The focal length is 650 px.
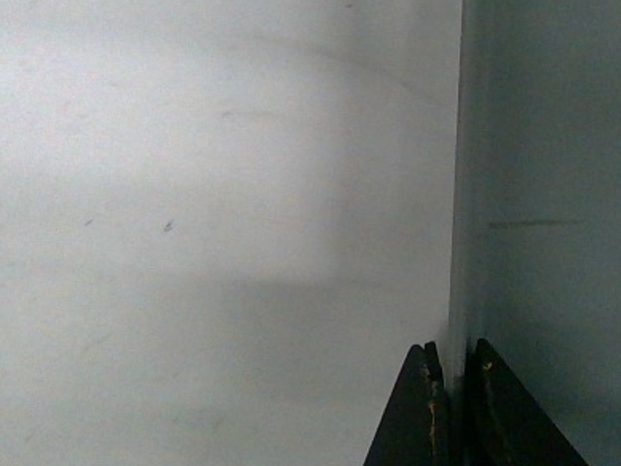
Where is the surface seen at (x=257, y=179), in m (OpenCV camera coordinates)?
(-0.009, -0.009, 0.115)

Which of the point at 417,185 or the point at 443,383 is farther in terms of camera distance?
the point at 417,185

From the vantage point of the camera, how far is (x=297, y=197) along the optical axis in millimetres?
110

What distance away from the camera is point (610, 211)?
4.09 inches

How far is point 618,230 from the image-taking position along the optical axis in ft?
0.34

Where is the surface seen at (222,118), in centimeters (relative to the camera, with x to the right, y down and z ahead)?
(-1.4, -1.9, 10.9)

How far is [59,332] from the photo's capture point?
0.362 feet

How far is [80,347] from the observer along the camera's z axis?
11.1cm

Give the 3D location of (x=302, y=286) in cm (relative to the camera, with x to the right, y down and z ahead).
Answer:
(-0.1, 0.9, 11.5)

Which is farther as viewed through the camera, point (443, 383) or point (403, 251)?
point (403, 251)

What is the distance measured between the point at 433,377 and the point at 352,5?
0.216 feet

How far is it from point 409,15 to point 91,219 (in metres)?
0.07

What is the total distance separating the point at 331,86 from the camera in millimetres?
111

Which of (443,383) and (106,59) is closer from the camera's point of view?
(443,383)

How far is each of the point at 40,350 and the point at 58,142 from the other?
3.4 centimetres

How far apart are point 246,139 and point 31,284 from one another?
0.04 meters

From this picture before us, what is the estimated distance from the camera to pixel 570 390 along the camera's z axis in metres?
0.10

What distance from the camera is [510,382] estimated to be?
8.3cm

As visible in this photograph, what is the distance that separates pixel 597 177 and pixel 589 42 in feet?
0.08

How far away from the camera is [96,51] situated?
108 mm

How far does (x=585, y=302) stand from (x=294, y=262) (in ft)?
0.17
